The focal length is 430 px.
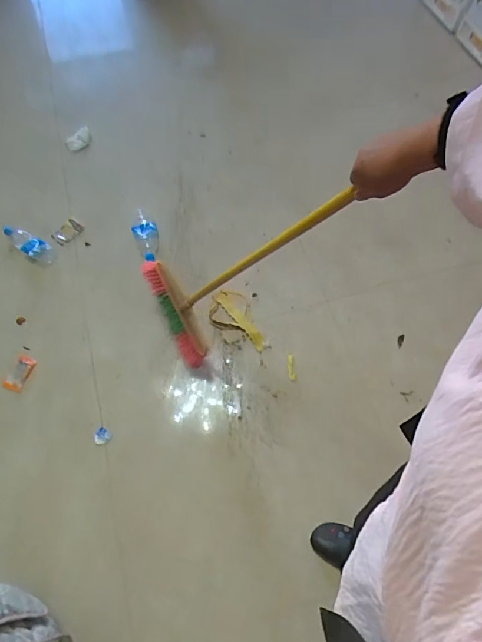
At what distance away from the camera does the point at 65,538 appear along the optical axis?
1.17 meters

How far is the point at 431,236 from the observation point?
5.470 ft

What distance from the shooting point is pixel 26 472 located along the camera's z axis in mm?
1263

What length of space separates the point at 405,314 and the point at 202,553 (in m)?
1.01

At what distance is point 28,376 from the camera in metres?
1.41

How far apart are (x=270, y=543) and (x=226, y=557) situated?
130 mm

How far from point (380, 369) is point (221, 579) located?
31.22 inches

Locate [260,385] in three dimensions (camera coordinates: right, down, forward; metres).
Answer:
(0.063, 0.211, 1.400)

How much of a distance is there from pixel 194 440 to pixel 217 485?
0.494 feet

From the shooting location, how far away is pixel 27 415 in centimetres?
138.2

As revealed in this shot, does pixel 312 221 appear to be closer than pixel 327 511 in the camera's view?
Yes

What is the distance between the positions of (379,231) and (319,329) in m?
0.48

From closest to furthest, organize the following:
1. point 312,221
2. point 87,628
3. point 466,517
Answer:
1. point 466,517
2. point 312,221
3. point 87,628

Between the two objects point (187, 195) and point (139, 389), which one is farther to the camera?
point (187, 195)

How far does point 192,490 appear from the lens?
127.8 centimetres

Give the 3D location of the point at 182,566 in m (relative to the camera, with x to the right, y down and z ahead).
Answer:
(-0.161, 0.682, 1.189)

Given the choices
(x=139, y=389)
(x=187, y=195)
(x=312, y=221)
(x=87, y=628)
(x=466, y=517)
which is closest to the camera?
(x=466, y=517)

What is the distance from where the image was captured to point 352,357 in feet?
4.70

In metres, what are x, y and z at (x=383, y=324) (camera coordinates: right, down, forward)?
(0.495, 0.013, 1.487)

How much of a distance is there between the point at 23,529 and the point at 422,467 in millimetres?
1280

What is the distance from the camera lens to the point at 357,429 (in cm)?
133.5

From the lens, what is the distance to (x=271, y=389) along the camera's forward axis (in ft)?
4.56
